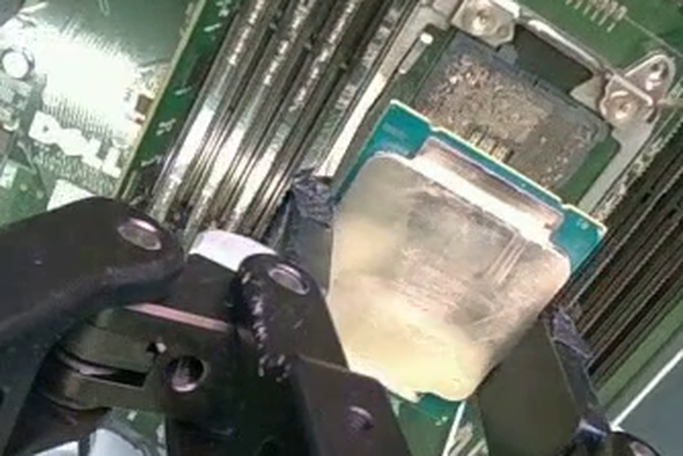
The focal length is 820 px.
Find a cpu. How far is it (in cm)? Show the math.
Position in the image: (446, 272)
Opposite edges: (335, 206), (527, 326)
Apparent size = √((527 − 335)² + (326 − 206)²) = 226 px
True size ≈ 4.2 cm
Depth = focal length × true size ÷ apparent size = 820 × 4.2 ÷ 226 = 15.2 cm
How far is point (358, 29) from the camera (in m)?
0.209
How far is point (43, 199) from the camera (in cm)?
23.4
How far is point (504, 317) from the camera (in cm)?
14.7
